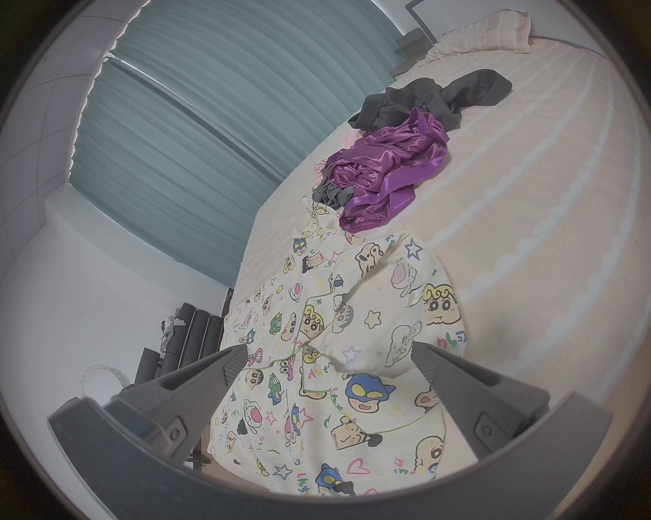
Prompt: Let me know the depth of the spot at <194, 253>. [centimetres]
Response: 181.0 centimetres

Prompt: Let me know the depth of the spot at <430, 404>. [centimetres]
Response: 10.2 centimetres

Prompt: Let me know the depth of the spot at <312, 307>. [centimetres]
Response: 25.4 centimetres

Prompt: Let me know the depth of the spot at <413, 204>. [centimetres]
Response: 24.4 centimetres

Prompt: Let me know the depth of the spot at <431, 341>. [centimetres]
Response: 12.4 centimetres

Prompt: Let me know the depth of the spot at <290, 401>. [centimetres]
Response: 19.7 centimetres

